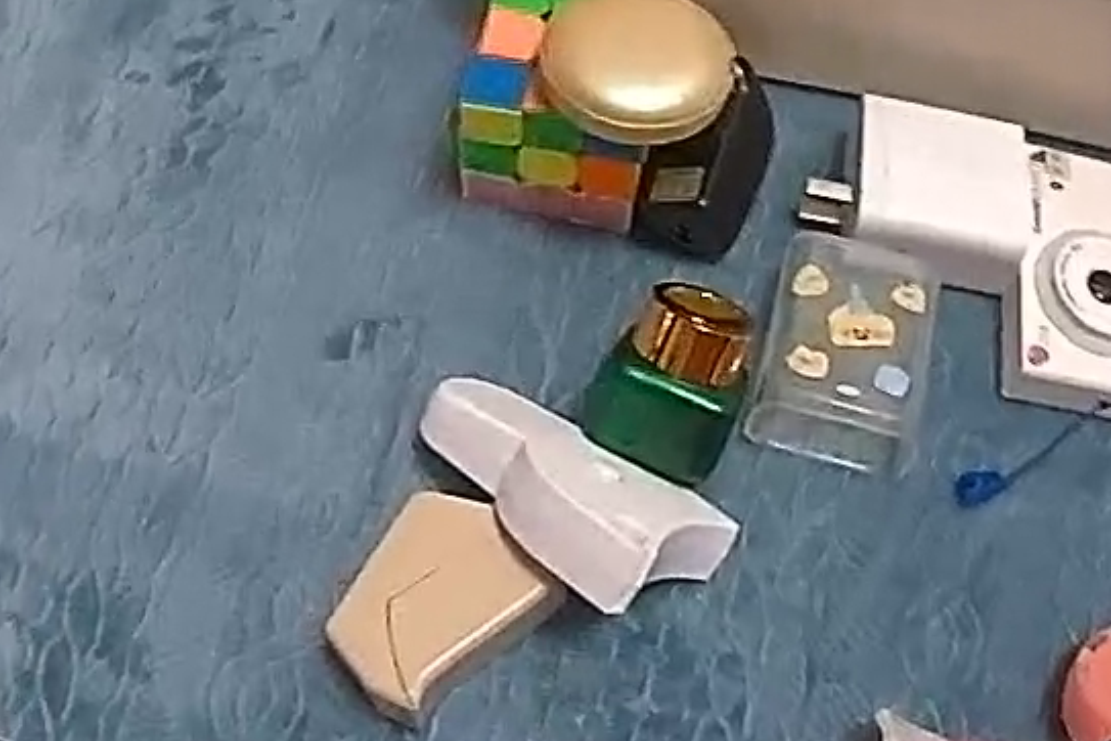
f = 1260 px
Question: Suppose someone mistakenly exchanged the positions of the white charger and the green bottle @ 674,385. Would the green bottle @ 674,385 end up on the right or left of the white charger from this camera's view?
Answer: Right.

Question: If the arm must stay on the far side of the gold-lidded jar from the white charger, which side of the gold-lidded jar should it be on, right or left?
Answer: Left.

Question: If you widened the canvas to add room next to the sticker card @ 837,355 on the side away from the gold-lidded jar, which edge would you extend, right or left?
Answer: Right.

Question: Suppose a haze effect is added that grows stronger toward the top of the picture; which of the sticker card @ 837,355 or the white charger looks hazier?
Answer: The white charger.

